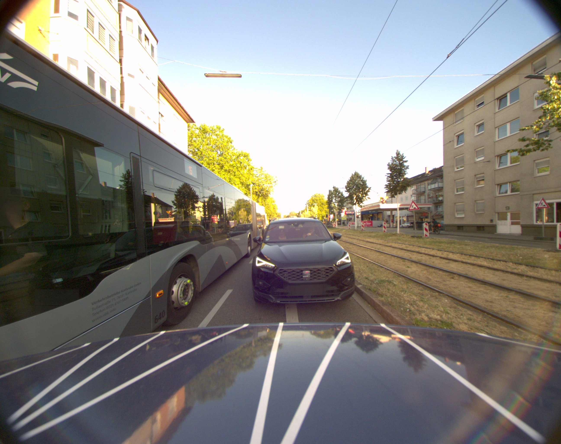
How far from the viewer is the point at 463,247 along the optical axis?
10557 millimetres

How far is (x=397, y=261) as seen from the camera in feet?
25.1

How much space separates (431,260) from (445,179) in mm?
23331

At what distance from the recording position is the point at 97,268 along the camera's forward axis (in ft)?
5.83

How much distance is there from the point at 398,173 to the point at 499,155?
34.4ft

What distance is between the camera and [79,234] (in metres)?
1.76

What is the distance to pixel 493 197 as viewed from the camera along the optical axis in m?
19.0

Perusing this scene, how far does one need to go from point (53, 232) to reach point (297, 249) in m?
3.35

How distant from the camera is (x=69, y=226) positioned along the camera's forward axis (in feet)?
5.87

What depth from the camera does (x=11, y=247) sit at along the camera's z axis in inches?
59.4

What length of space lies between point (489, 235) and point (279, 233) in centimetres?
2347

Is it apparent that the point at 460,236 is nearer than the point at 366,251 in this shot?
No

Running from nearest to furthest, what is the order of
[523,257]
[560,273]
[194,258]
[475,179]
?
[194,258], [560,273], [523,257], [475,179]

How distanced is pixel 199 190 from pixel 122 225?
2079 millimetres

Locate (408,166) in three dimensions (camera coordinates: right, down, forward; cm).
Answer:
(1069, -481, 1654)

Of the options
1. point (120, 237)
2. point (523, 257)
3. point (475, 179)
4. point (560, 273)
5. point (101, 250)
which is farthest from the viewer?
point (475, 179)

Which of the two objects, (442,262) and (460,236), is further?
(460,236)

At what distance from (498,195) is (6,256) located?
29.0m

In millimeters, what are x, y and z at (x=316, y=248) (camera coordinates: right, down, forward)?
(715, 498, 3991)

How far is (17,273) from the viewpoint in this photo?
4.01ft

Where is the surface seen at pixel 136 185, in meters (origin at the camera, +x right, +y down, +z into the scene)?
(-1.66, -0.45, 2.26)

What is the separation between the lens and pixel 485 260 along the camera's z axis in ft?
25.2

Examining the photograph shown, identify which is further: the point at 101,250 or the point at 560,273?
the point at 560,273
